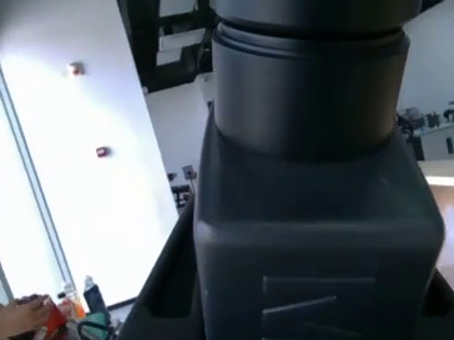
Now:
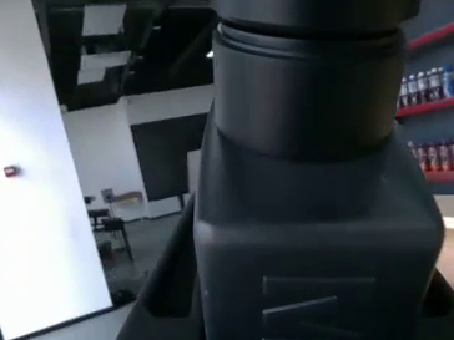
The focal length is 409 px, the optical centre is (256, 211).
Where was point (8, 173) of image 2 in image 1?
[99, 154]
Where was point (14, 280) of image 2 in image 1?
[110, 253]
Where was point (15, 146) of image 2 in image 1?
[105, 128]
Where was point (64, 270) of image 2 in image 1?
[152, 244]
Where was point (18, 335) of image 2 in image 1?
[115, 302]
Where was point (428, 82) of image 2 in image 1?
out of view
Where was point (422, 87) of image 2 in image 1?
out of view
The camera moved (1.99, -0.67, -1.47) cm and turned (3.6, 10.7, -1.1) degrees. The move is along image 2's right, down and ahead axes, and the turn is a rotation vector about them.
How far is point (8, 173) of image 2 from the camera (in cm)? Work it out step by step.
In image 1: (99, 154)
Lens distortion: small
With the camera's turn undone = (99, 154) rotated by (-3.6, -10.7, 1.1) degrees = (6, 172)
Parallax in x = 6 - 8 = -2 px, too small to triangulate
Depth ≈ 287.1 cm
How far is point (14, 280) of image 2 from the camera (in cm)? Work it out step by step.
In image 1: (110, 253)
Lens distortion: small
With the camera's turn undone = (110, 253) rotated by (-3.6, -10.7, 1.1) degrees = (14, 280)
Parallax in x = 14 - 14 = 0 px, too small to triangulate
Depth ≈ 289.9 cm
